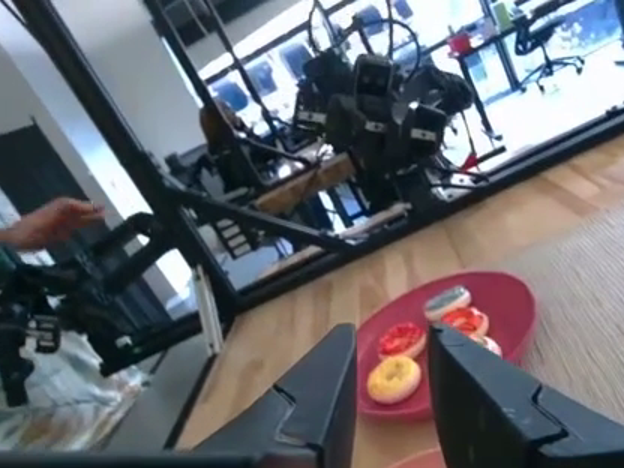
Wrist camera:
Still short of the tiny donuts near (396, 377) after the jaws advance 0.1m straight ahead?
Answer: yes
To point directly at the tiny donuts near (396, 377), which way does the arm need to shift in the wrist camera view, upward or downward?
Answer: down
